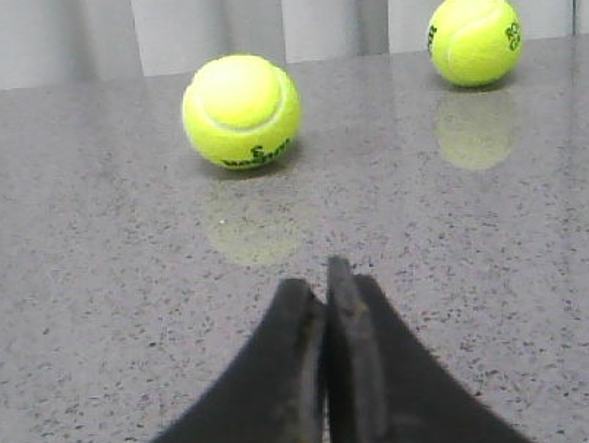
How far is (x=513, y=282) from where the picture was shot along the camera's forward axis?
0.950ft

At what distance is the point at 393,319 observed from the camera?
0.342 feet

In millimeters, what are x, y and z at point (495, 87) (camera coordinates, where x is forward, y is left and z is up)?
(524, -150, 100)

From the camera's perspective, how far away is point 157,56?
66.1 centimetres

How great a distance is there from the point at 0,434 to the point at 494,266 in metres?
0.20

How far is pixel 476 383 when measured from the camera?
0.24 meters

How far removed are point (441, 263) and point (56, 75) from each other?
500 mm

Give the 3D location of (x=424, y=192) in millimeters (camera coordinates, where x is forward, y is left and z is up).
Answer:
(377, -68, 15)

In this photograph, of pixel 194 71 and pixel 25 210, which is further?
pixel 194 71

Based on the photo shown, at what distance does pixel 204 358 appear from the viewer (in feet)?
0.90

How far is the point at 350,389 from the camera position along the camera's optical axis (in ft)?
0.31

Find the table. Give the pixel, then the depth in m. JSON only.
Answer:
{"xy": [585, 280], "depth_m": 0.283}

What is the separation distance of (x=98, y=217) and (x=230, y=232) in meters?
0.09

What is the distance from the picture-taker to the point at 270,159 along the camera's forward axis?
1.395 feet

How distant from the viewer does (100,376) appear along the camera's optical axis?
274mm

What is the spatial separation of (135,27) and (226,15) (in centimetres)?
8.3

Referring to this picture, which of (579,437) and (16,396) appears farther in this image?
(16,396)

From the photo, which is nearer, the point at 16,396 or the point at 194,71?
the point at 16,396
